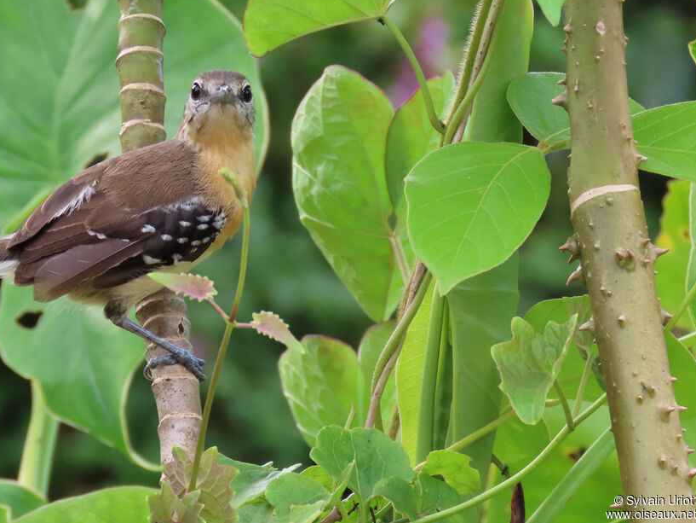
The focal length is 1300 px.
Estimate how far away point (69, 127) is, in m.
0.45
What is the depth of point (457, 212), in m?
0.26
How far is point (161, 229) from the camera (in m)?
0.42
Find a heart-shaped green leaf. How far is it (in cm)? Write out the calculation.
Position in the image: (349, 187)
Edges: (327, 68), (376, 319)
Apparent size = √((376 − 327)² + (319 − 68)²) = 256 px
Real size ≈ 6.6 cm
Depth = focal length × real size / apparent size = 1300 × 6.6 / 256 = 33.5 cm
